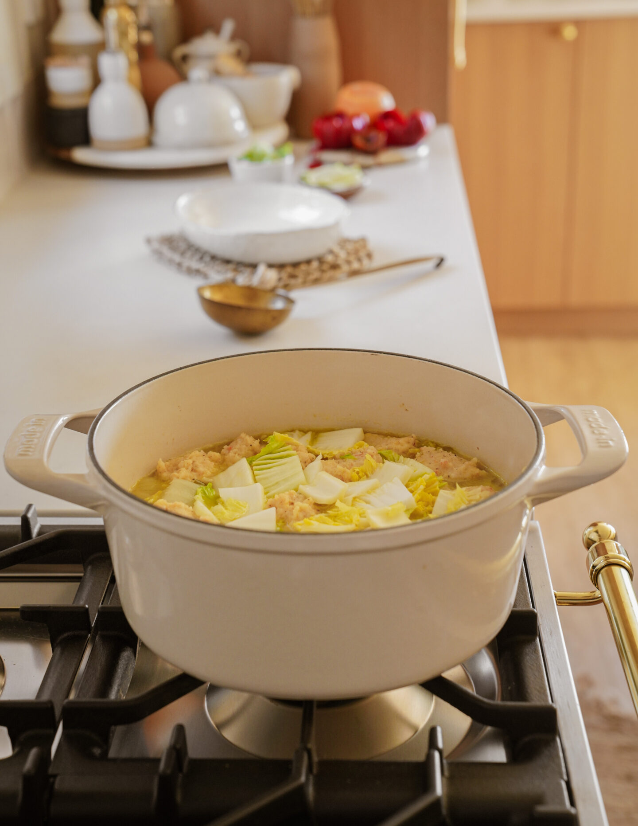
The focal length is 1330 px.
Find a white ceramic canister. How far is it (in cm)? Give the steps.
Pixel: (116, 107)
Edges: (110, 51), (121, 149)
Span in pixels = sqrt((121 - 110)^2 + (149 - 51)^2) = 99 px
Real span: about 14.4 cm
Distance from the camera = focal length * real span / span in pixels = 1330 * 14.4 / 99 = 193.5 cm
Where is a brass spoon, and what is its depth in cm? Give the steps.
Pixel: (266, 302)
Edges: (207, 312), (442, 260)
Span in pixels = sqrt((442 - 207)^2 + (312 - 260)^2) = 241 px
Real span: about 25.3 cm
Distance from the camera = focal length * real span / span in pixels = 1330 * 25.3 / 241 = 139.6 cm
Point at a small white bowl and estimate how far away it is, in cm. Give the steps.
Pixel: (262, 221)
Edges: (178, 217), (340, 224)
Span in pixels = sqrt((340 - 178)^2 + (224 - 217)^2) = 162 px
Real span: about 20.5 cm
Distance from the camera = focal length * real span / span in pixels = 1330 * 20.5 / 162 = 168.3 cm
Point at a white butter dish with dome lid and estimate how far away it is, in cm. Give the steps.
Pixel: (198, 115)
Edges: (153, 115), (244, 114)
Span in pixels = sqrt((244 - 153)^2 + (115 - 114)^2) = 91 px
Real span: about 13.4 cm
Distance from the camera = focal length * real span / span in pixels = 1330 * 13.4 / 91 = 195.8 cm
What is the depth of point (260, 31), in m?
2.205
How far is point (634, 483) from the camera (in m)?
2.255
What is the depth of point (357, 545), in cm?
91.3
